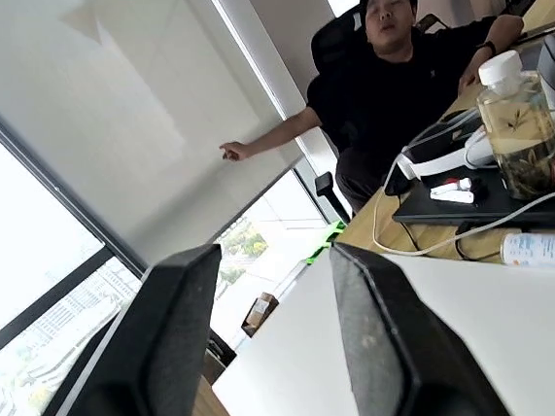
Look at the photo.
[INFO] pixel (304,290) depth value: 57 cm
[INFO] 3D distance between pixel (377,40) and pixel (162,302): 125 cm
[INFO] farther from lens, pixel (377,40) or pixel (115,180): pixel (115,180)
[INFO] pixel (37,134) depth from viewpoint: 122 cm
